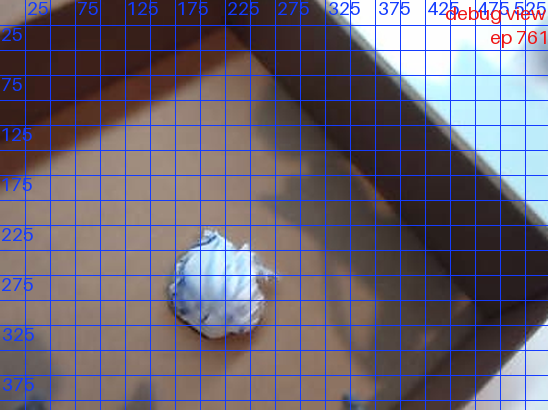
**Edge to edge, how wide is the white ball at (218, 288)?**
3.6 centimeters

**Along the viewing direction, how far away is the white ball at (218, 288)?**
23.8 centimeters

